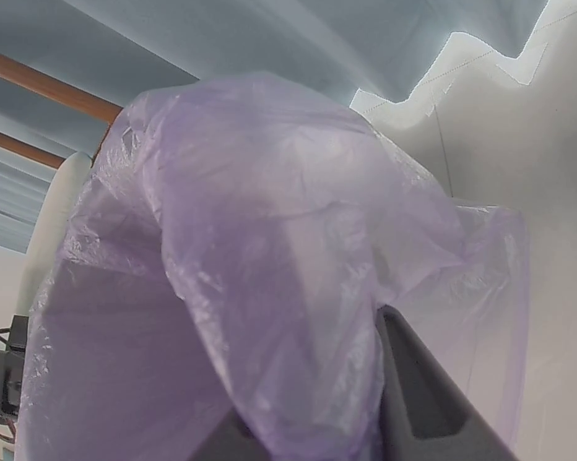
(1) The surface at (469,4) — depth?
Solution: 30.9 centimetres
(2) From the camera, how far is the surface at (279,56)?
Solution: 47.6 centimetres
(3) How much distance separates the camera from the surface at (101,80)?
Solution: 50.7 centimetres
(4) Has the surface at (421,75) got more than 100 centimetres of space between it and the camera? Write 1 for yes and 0 for no.
Solution: 0
(5) Can you estimate how far the surface at (101,80) is from the surface at (439,28)?
Solution: 59.8 centimetres
(6) How far is the surface at (469,180) located from the surface at (279,56)?
Solution: 36.2 centimetres
(7) how far away is the surface at (421,75) from the surface at (214,23)
Solution: 34.6 centimetres
(8) camera to the surface at (469,180) distance pls
Solution: 41.1 centimetres
